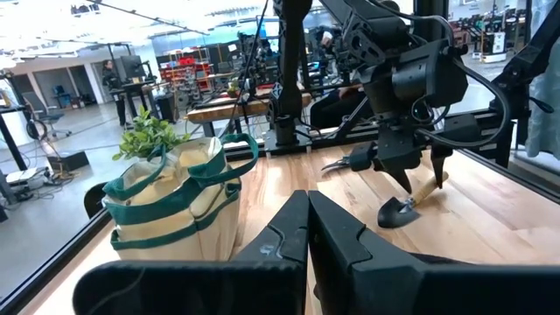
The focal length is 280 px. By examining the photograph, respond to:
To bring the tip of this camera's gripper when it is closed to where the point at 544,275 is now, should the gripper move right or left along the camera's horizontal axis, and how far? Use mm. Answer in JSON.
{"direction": "right", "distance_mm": 22}

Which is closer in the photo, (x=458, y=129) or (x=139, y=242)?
(x=139, y=242)

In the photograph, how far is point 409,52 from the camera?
356mm

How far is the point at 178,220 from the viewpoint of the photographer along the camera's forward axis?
0.284 m

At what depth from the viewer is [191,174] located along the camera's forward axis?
298 mm

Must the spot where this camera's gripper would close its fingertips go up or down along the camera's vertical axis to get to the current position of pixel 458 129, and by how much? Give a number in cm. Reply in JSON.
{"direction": "up", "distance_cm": 6.1}

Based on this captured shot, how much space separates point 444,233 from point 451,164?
24.3 cm

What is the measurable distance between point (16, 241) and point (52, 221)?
0.273 meters

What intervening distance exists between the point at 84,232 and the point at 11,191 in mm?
3507

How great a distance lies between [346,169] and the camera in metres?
0.641

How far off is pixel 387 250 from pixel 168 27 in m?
4.848

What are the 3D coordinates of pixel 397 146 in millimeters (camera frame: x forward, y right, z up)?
(389, 159, 18)

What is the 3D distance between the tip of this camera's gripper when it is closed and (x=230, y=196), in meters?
0.271

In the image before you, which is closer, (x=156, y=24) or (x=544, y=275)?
(x=544, y=275)

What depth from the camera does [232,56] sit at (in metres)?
4.169

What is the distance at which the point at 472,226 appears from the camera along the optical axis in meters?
0.398

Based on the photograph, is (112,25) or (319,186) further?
(112,25)

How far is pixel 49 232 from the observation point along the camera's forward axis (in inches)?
90.70

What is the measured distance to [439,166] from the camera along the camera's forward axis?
428 mm

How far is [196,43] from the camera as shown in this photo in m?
4.202

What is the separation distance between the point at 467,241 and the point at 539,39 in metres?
0.700

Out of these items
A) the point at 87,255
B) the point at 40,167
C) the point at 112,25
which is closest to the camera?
the point at 87,255

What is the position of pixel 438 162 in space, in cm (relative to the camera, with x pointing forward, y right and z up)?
(42.4, 23.6, -0.4)

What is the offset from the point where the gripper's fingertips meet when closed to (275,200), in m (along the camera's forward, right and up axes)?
(0.440, -0.024, -0.061)

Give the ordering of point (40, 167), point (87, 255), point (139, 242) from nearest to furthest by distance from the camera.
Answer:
point (139, 242) < point (87, 255) < point (40, 167)

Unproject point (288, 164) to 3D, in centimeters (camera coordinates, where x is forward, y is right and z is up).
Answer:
(71.4, 1.5, -1.3)

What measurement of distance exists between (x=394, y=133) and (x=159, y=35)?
461.7cm
